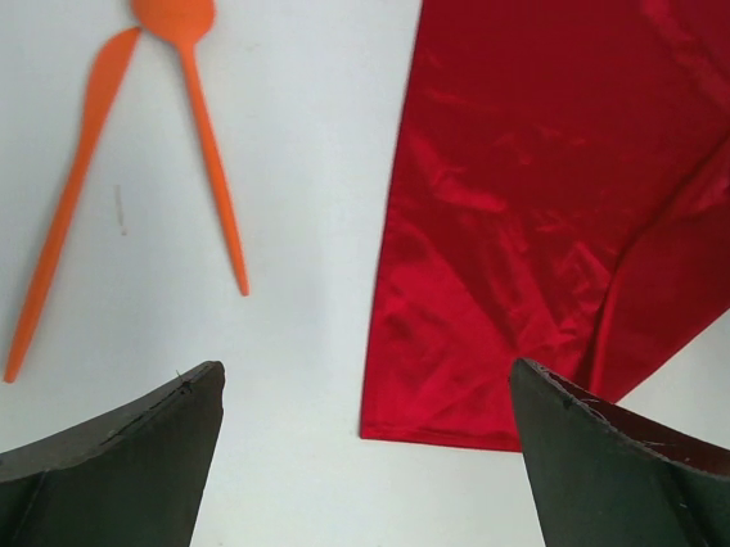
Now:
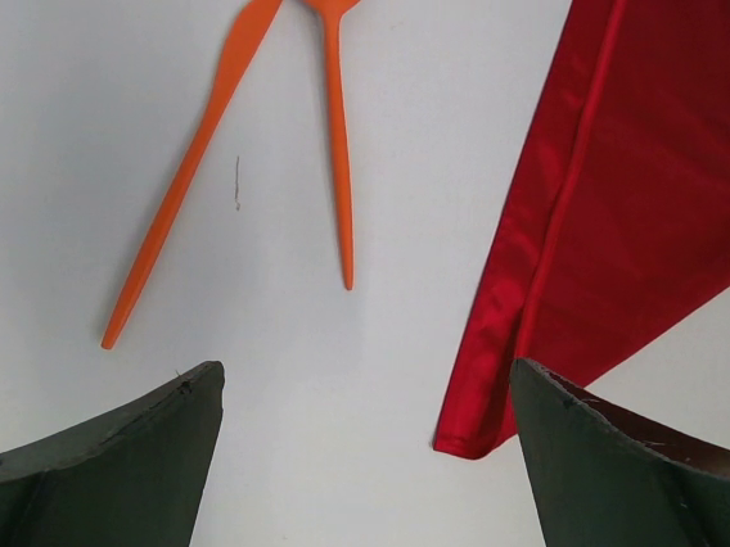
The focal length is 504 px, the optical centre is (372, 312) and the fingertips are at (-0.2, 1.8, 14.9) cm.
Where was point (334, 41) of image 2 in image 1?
[192, 68]
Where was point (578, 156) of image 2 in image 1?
[452, 144]
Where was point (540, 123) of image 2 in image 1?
[409, 119]
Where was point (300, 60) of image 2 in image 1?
[163, 89]
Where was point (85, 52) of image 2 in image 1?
out of view
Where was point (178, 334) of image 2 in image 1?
[80, 360]
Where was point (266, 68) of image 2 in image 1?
[131, 100]
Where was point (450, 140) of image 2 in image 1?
[322, 144]
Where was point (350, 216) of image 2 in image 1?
[235, 227]
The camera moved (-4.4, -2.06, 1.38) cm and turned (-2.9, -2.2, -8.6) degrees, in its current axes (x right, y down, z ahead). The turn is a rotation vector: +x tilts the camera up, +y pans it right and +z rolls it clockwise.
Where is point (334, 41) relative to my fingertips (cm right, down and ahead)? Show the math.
Match in image 1: (192, 68)
Lens distortion: small
Corrected for the turn = (192, 68) rotated by (2.9, 2.2, 8.6) degrees = (250, 15)
Parallax in x = 250 - 334 = -84 px
Pixels from centre = 250 - 372 = -122 px
Depth = (focal length * move right - pixels from centre * move ahead) / parallax = (504 * (-4.4) - (-122) * 1.38) / (-84) = (-2217.6 - (-168.36)) / (-84) = -2049.24 / (-84) = 24.4 cm
Right of the camera ≈ -1.9 cm
Down from the camera ≈ -13.3 cm
Offset = (right, down, depth) - fingertips = (-1.9, -13.3, 24.4) - (-0.2, 1.8, 14.9) = (-1.7, -15.1, 9.5) cm
Between the fingers? no
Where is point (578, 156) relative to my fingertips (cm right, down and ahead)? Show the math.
Match in image 1: (452, 144)
Lens distortion: small
Corrected for the turn = (452, 144) rotated by (2.9, 2.2, 8.6) degrees = (500, 130)
Parallax in x = 500 - 578 = -78 px
Pixels from centre = 500 - 372 = 128 px
Depth = (focal length * move right - pixels from centre * move ahead) / parallax = (504 * (-4.4) - 128 * 1.38) / (-78) = (-2217.6 - 176.64) / (-78) = -2394.24 / (-78) = 30.7 cm
Right of the camera ≈ 12.8 cm
Down from the camera ≈ -9.7 cm
Offset = (right, down, depth) - fingertips = (12.8, -9.7, 30.7) - (-0.2, 1.8, 14.9) = (13.0, -11.5, 15.8) cm
Between the fingers? no
